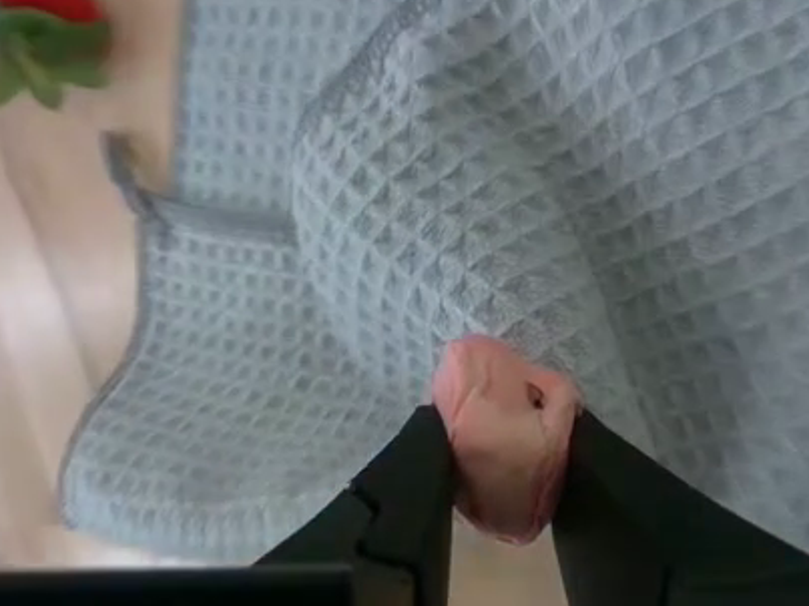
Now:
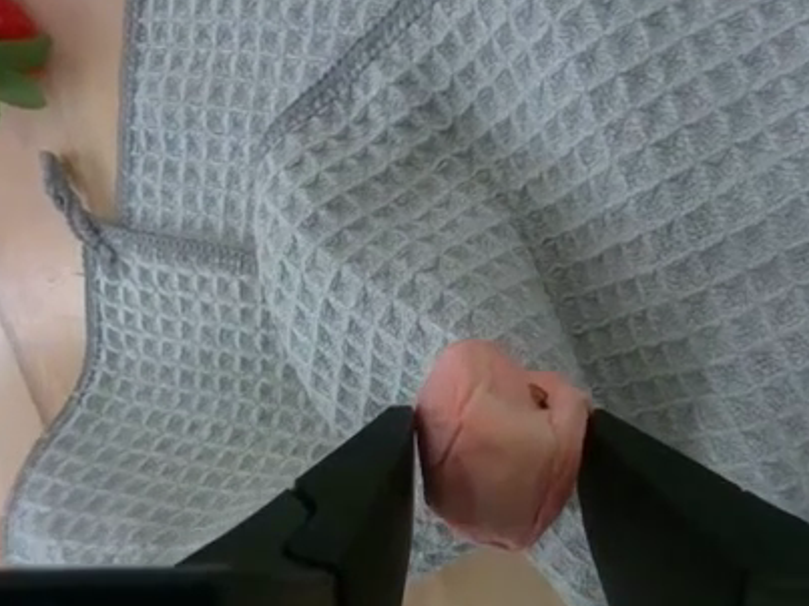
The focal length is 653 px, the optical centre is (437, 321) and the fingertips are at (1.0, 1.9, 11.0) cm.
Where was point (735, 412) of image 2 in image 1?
[763, 378]
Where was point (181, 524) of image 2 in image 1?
[216, 482]
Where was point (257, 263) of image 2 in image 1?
[299, 240]
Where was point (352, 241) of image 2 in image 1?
[377, 218]
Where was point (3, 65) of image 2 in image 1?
[67, 48]
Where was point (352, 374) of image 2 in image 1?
[392, 350]
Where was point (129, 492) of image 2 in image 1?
[169, 451]
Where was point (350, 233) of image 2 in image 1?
[375, 209]
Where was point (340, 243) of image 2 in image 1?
[366, 221]
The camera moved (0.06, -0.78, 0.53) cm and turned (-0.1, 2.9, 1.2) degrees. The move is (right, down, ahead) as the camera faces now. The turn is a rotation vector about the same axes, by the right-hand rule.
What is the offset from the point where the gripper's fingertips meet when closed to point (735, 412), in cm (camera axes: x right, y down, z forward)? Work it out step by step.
Match in image 1: (763, 378)
Lens distortion: small
Without the rotation = (763, 378) rotated by (0.1, -2.9, -1.2) degrees = (724, 369)
Parallax in y = 369 - 412 = -43 px
Pixels from centre = 369 - 321 = 48 px
Depth = (focal length * move down - pixels from centre * move ahead) / parallax = (653 * (-0.78) - 48 * 0.53) / (-43) = (-509.34 - 25.44) / (-43) = -534.78 / (-43) = 12.4 cm
Right of the camera = (x - centre x) * depth / focal length = (735 - 437) * 12.4 / 653 = 5.7 cm
Down from the camera = (y - centre y) * depth / focal length = (412 - 321) * 12.4 / 653 = 1.7 cm
From the fingertips = (right, down, depth) - fingertips = (5.7, 1.7, 12.4) - (1.0, 1.9, 11.0) = (4.7, -0.2, 1.4) cm
Between the fingers? maybe
